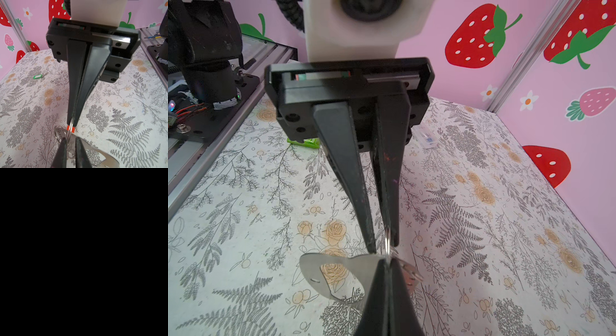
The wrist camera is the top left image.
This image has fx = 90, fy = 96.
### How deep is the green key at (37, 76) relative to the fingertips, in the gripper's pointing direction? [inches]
Approximately 14.6 in

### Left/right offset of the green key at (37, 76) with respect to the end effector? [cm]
Left by 16.0 cm

